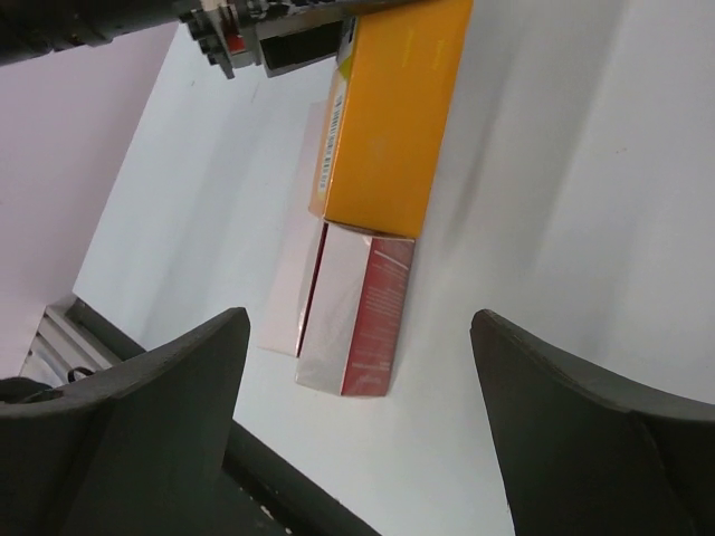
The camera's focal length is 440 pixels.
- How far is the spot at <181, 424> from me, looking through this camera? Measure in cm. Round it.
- 10 cm
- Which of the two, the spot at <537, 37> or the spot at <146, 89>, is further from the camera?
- the spot at <146, 89>
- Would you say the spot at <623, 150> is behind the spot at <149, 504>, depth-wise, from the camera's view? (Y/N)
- Y
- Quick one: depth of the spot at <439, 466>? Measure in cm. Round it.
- 28 cm
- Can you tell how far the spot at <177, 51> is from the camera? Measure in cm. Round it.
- 63 cm
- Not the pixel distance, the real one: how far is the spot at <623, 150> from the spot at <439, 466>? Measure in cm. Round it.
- 23 cm
